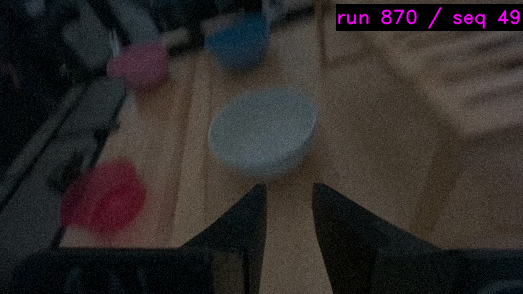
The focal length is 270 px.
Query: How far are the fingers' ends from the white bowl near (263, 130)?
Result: The gap between the jaw tips and the white bowl near (263, 130) is about 30.4 cm.
